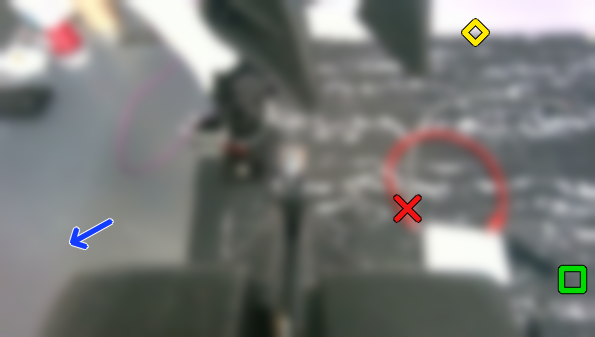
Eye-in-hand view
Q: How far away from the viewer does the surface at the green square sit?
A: 415 mm
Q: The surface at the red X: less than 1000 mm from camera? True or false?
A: True
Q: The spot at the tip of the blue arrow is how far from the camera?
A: 443 mm
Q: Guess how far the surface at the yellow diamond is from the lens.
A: 687 mm
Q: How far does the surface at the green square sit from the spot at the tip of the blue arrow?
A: 711 mm
